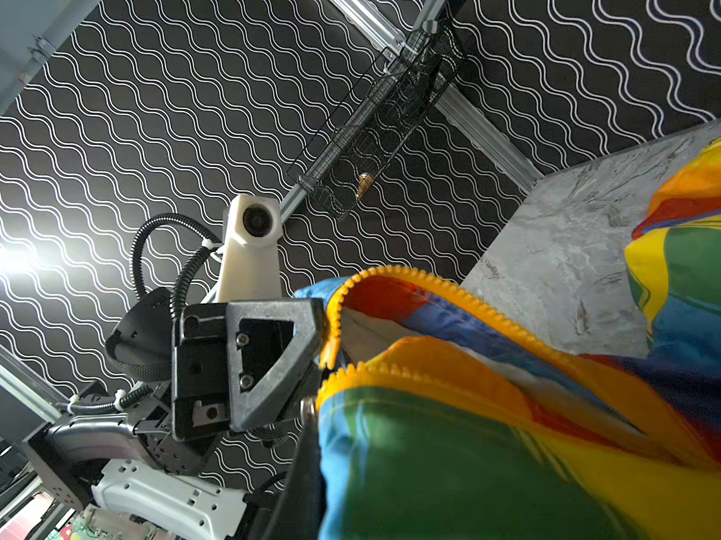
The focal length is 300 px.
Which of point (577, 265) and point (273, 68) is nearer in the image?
point (577, 265)

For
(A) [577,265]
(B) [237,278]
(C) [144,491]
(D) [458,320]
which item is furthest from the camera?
(A) [577,265]

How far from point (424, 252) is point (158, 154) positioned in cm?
62.0

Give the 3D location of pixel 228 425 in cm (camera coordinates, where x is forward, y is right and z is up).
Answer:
(16.7, -7.6, -8.3)

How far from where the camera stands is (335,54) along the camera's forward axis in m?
0.670

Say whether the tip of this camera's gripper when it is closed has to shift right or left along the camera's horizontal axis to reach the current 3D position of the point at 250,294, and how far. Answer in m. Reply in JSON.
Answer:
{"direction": "left", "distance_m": 0.066}

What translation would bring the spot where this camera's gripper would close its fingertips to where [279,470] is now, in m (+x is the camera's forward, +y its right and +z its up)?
(0.578, -0.172, -0.376)

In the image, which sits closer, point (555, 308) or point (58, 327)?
point (555, 308)

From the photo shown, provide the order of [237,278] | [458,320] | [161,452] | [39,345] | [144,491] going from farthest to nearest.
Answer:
1. [39,345]
2. [144,491]
3. [161,452]
4. [237,278]
5. [458,320]

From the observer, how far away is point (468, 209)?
29.64 inches

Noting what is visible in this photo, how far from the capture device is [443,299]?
0.446 feet

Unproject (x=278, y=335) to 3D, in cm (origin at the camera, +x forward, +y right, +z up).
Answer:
(17.3, -4.9, -3.6)

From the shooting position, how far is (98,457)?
12.22 inches

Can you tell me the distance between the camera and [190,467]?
0.813 ft

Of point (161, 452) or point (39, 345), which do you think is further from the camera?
point (39, 345)

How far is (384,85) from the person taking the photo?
2.224ft

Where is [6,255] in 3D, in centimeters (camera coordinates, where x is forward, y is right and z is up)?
(52.9, -72.1, 2.7)

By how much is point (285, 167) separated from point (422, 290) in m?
0.592

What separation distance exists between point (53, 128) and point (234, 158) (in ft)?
1.189

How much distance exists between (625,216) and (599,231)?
0.102ft

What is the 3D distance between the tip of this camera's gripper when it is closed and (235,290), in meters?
0.137

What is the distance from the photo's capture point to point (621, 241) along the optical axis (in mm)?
423

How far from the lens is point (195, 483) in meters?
0.377

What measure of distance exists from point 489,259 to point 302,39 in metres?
0.603

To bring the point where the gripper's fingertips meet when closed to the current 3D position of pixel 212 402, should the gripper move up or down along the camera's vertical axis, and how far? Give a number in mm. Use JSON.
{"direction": "down", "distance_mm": 23}

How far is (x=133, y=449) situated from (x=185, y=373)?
20.7cm

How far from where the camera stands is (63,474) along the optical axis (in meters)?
0.323
